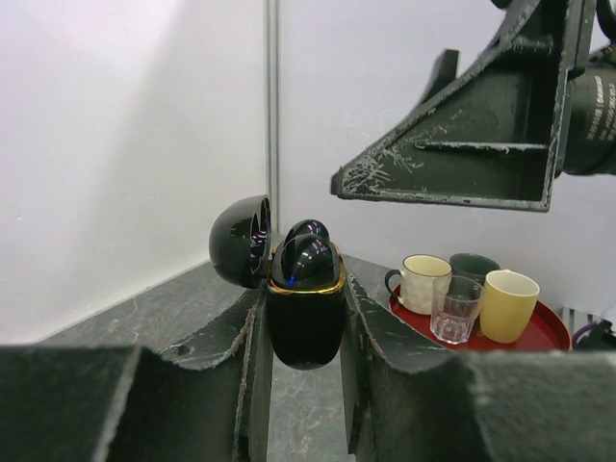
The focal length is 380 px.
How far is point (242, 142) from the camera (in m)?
0.924
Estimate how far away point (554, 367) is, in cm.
3.3
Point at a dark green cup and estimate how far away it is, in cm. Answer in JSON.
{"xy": [474, 267], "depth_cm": 71.3}
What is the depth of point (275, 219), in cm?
108.2
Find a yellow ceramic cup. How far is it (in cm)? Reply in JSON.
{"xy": [510, 300], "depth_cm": 58.6}
